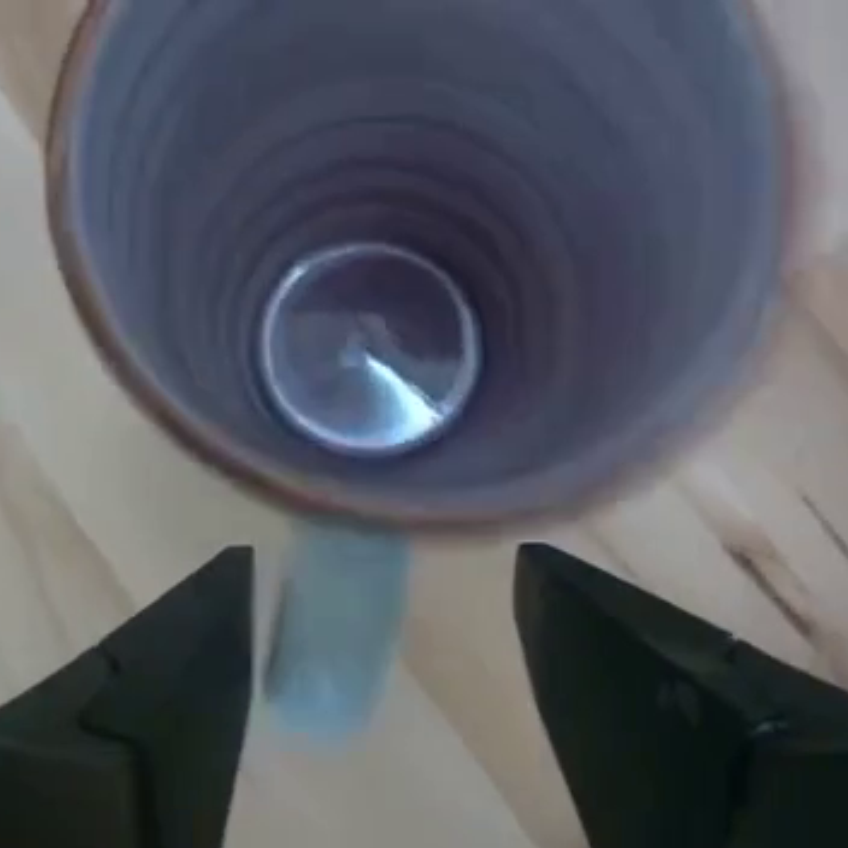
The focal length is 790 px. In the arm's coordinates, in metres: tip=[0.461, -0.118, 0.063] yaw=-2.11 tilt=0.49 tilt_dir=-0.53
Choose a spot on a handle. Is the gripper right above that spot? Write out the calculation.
Handle: pixel (333, 622)
Spot straight below the gripper: (357, 559)
Error right in the picture ≈ -0.006 m
Error up in the picture ≈ -0.014 m
Picture right, in the arm's axes = (cos(yaw), sin(yaw)) = (cos(-2.11), sin(-2.11)) = (-0.513, -0.858)
Picture up, in the arm's axes = (-sin(yaw), cos(yaw)) = (0.858, -0.513)
Move = error right × picture right + error up × picture up = -0.006 × (-0.513, -0.858) + (-0.014) × (0.858, -0.513) = (-0.009, 0.012) m
Target = tip + move = (0.461, -0.118) + (-0.009, 0.012) = (0.452, -0.106) m
Distance to move = √((-0.009)² + 0.012²) = 0.015 m
Lined up (within 0.02 m)? 0.015 < 0.02, so yes
